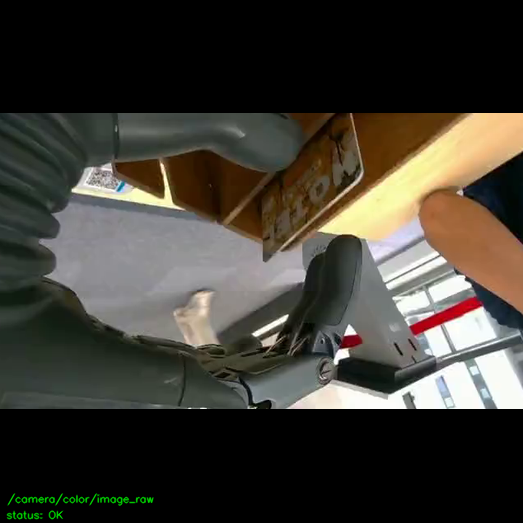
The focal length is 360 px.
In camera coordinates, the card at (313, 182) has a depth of thirteen centimetres.
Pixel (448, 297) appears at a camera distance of four hundred eight centimetres.
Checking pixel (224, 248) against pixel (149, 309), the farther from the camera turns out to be pixel (149, 309).
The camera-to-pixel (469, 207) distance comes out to forty-three centimetres.
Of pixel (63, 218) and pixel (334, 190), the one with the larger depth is pixel (63, 218).
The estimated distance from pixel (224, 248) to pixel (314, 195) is two hundred fifteen centimetres.
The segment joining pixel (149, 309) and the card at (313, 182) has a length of two hundred ninety centimetres.
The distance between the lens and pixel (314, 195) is twelve centimetres.
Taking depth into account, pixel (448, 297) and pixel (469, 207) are four hundred nineteen centimetres apart.
